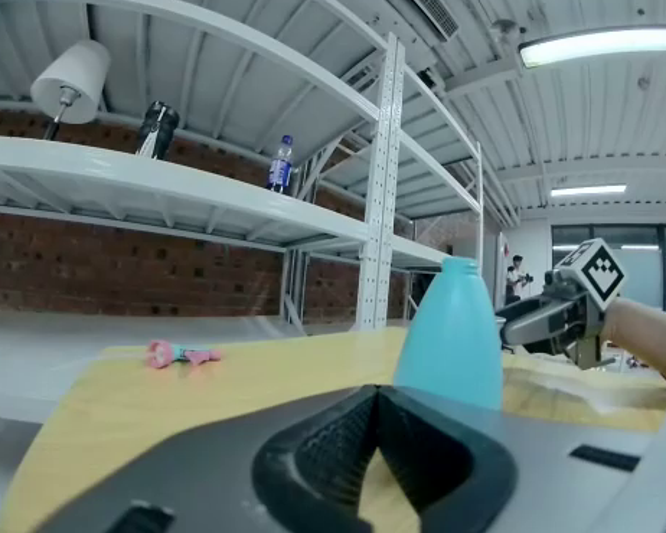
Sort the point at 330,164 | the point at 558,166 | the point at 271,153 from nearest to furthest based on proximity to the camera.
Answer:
1. the point at 271,153
2. the point at 330,164
3. the point at 558,166

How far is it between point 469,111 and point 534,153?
1.263 metres

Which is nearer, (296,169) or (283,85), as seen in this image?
(283,85)

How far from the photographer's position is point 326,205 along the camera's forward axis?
1.347m

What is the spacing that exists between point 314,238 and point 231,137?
25.32 inches

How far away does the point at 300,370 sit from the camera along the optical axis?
275 mm

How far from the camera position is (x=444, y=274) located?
0.128m

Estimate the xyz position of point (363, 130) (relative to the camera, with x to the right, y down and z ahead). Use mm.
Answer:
(174, -918, 1331)

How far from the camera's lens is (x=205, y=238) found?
0.893 m

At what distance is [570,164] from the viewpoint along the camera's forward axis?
181.1 centimetres

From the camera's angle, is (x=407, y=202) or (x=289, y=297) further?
(x=407, y=202)

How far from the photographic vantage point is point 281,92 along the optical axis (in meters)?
0.633

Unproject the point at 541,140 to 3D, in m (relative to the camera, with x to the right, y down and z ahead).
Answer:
(2.553, -1.720, 1.785)

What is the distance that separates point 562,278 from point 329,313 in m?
1.234

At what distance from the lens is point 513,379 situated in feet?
0.712

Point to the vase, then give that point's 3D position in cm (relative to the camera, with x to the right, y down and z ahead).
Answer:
(450,334), at (6.7, 4.0, 11.0)

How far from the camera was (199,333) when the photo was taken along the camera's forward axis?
70.2 cm

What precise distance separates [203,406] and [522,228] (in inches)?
225.28
